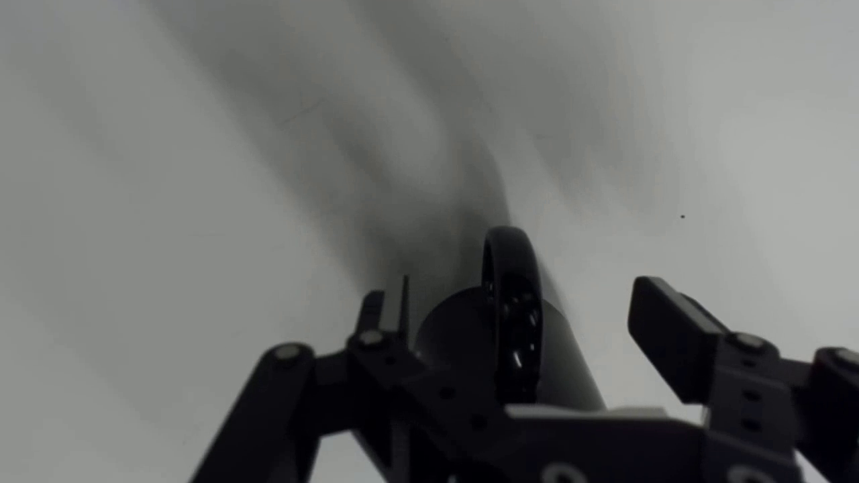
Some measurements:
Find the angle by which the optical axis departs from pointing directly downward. 19 degrees
